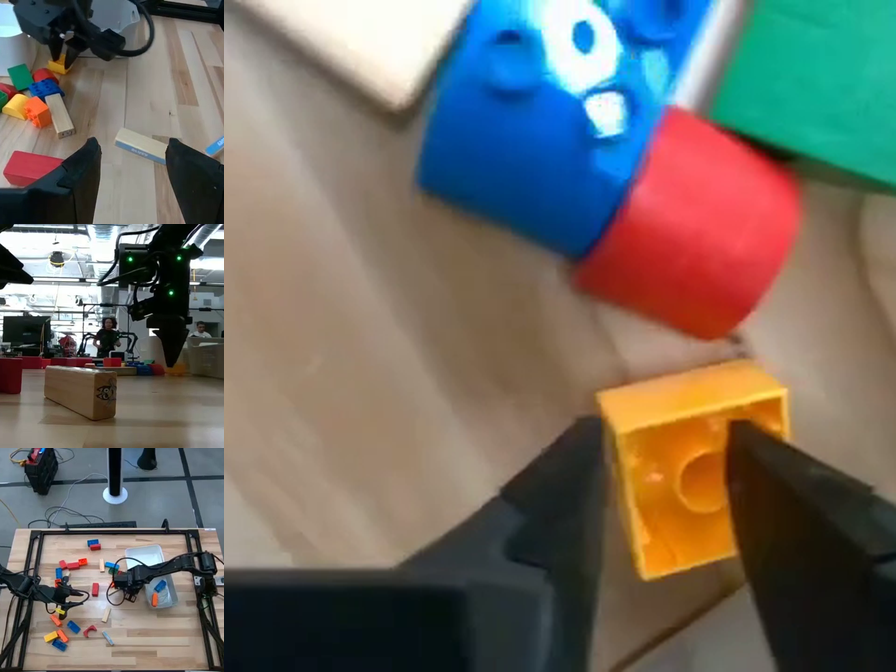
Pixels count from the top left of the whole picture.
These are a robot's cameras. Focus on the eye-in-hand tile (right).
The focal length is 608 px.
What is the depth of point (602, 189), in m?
0.096
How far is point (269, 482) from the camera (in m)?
0.119
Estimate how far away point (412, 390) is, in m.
0.119
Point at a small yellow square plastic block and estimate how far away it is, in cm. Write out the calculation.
Pixel: (686, 463)
Endpoints: (686, 372), (729, 560)
Apparent size = √((729 − 686)² + (560 − 372)²) = 193 px
Physical size ≈ 3.6 cm
Depth = focal length × physical size ÷ apparent size = 608 × 3.6 ÷ 193 = 11.3 cm
